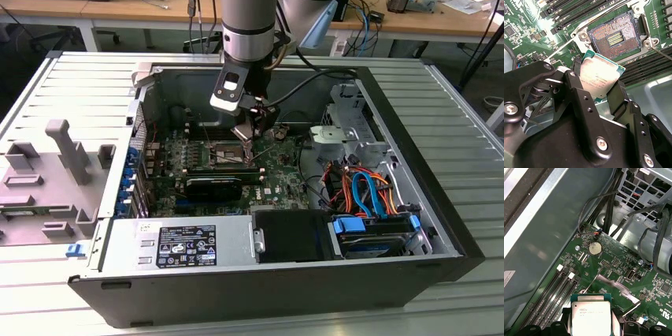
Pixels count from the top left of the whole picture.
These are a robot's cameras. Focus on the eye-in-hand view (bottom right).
the silvery cpu cover at pixel (614, 285) observed depth	21.4 centimetres
the surface at (582, 195) camera range	15.4 centimetres
estimated depth of the surface at (625, 327)	10.4 centimetres
